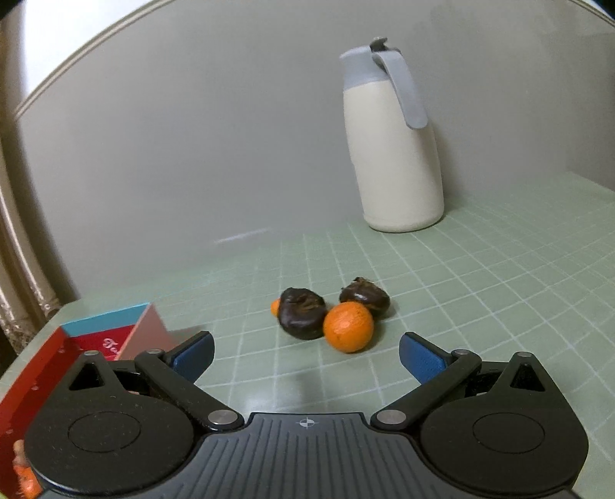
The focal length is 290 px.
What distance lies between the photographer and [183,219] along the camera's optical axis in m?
0.50

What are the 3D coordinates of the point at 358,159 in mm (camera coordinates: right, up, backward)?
(71, 144, -368)

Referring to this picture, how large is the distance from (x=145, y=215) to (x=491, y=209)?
61.3cm

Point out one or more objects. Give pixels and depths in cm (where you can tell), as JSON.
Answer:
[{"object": "smaller orange fruit", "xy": [275, 307]}, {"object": "dark brown wrinkled fruit", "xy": [302, 313], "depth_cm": 24.1}, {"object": "round orange tangerine", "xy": [348, 326], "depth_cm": 19.8}, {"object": "pale green grid-patterned table", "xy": [481, 292], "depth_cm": 22.8}, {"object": "blue end wall", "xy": [104, 326], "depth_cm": 26.1}]

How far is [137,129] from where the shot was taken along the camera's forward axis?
428 mm

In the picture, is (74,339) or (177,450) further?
(74,339)

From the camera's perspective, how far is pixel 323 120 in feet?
1.42

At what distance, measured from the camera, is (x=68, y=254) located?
1.724ft

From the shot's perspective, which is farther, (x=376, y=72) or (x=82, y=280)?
(x=82, y=280)

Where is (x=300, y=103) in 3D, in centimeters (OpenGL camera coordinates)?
(-0.9, 26.7, -42.2)

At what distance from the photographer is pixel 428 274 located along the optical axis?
27.9cm

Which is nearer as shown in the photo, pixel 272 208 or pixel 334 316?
pixel 334 316

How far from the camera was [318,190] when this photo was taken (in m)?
0.48

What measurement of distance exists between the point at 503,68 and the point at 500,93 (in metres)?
0.06

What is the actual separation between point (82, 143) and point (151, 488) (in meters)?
0.66

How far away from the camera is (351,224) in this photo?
0.47 meters

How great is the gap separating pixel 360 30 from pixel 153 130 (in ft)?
1.34

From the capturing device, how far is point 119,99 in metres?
0.40
